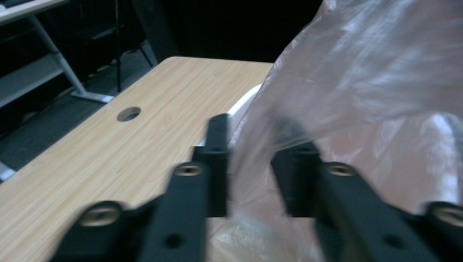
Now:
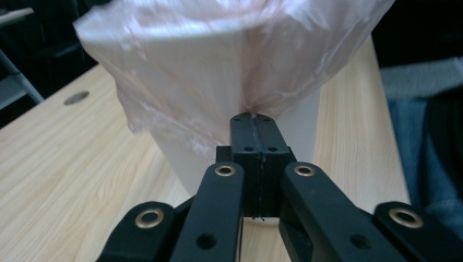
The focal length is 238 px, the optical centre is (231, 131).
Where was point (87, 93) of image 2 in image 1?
[139, 110]
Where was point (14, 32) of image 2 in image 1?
[56, 11]
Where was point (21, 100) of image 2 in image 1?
[57, 79]
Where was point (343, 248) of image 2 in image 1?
on the gripper
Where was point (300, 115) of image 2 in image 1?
hidden
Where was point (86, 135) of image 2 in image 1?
[144, 165]
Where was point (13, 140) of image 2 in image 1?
[74, 155]
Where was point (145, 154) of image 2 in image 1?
hidden
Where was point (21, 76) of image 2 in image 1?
[59, 56]
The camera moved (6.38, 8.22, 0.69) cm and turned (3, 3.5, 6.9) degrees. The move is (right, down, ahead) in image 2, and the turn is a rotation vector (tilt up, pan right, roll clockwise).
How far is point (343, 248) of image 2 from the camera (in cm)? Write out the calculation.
Match in image 1: it moves with the camera, so can't triangulate
Estimated depth ≈ 4.8 cm
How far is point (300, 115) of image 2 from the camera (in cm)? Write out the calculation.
Match in image 1: hidden, so can't triangulate
Estimated depth ≈ 15.4 cm
